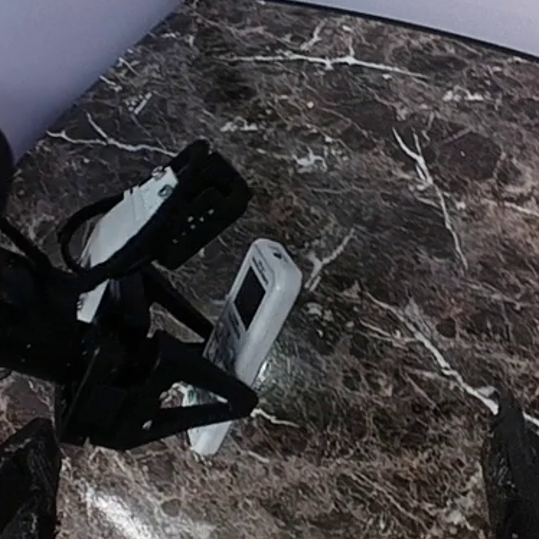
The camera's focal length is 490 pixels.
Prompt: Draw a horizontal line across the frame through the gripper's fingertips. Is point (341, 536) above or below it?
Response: below

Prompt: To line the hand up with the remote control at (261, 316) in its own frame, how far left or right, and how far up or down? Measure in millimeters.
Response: left 5, then down 81

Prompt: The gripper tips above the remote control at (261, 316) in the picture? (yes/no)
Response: no

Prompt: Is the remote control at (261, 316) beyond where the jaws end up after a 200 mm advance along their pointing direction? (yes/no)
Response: no

